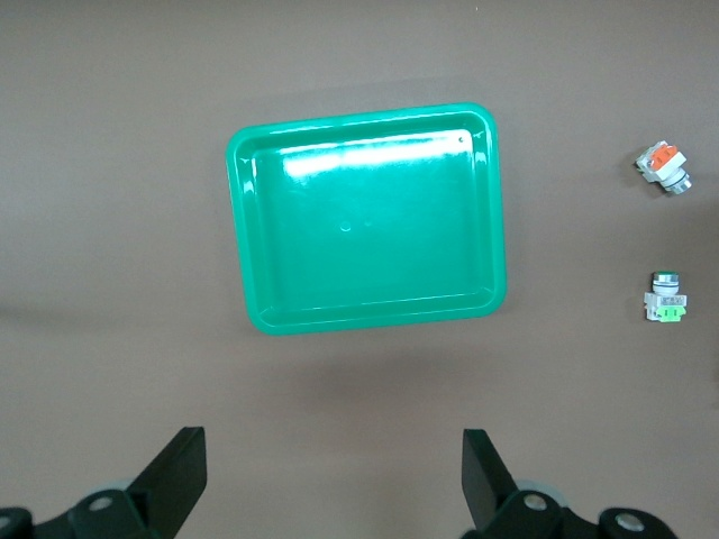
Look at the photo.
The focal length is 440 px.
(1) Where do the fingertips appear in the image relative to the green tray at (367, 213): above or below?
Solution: below
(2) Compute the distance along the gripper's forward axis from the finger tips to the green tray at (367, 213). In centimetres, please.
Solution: 41.5cm
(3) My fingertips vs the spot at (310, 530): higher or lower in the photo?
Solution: higher
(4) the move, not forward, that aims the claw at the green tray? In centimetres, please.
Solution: 1.6cm to the right and 10.5cm up
